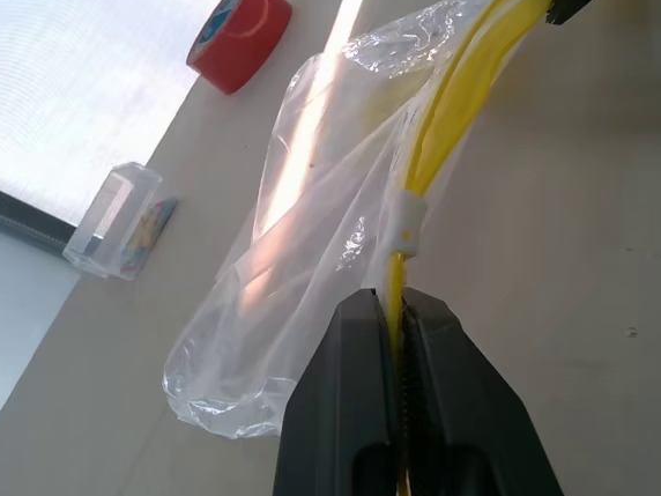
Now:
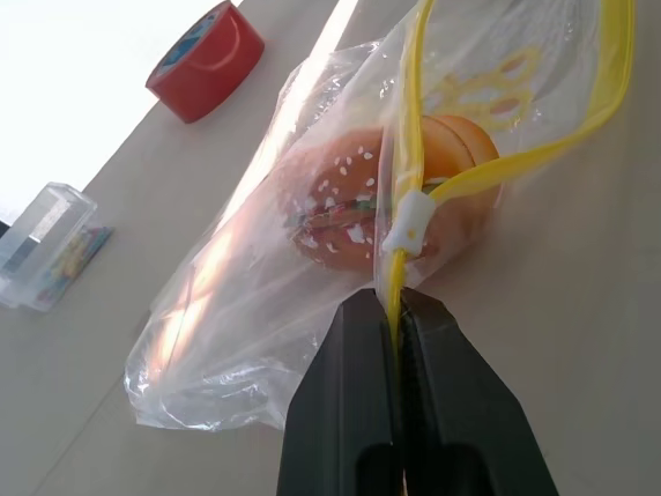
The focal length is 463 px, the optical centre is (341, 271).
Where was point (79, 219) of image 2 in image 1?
[145, 197]
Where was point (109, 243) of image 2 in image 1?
[176, 213]
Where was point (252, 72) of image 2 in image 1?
[283, 35]
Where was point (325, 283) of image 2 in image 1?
hidden
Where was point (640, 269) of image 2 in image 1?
out of view
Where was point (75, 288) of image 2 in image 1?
[151, 259]
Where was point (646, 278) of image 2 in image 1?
out of view
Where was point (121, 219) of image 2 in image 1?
[182, 192]
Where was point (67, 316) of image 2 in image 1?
[148, 283]
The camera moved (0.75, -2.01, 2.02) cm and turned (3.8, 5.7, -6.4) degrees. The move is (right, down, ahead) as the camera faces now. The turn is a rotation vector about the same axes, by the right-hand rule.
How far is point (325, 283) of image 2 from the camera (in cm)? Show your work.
In image 1: hidden, so can't triangulate
Estimated depth ≈ 18.2 cm
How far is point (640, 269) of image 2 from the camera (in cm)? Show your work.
In image 1: out of view, so can't triangulate
Estimated depth ≈ 12.5 cm
